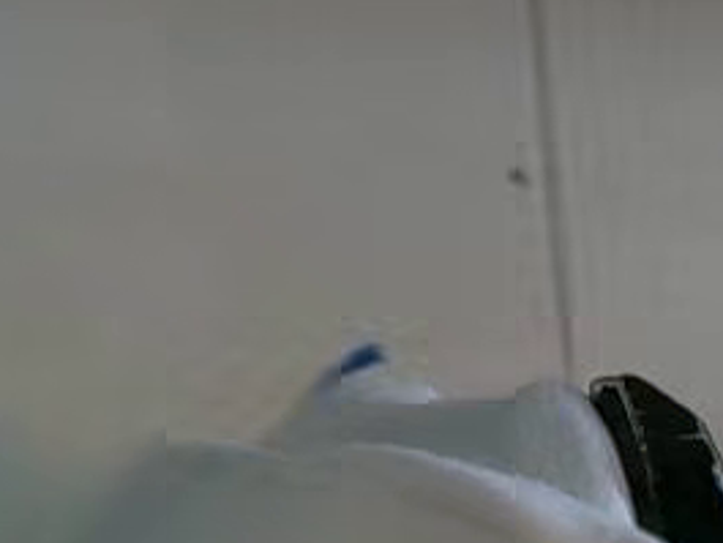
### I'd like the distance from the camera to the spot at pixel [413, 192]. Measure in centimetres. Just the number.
85.0

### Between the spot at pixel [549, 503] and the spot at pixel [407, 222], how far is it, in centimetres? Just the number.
76.4

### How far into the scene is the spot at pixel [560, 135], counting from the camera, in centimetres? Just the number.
87.1

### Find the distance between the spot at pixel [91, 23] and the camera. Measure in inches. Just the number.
35.2

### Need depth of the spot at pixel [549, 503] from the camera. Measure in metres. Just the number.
0.079

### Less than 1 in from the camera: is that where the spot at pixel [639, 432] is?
no

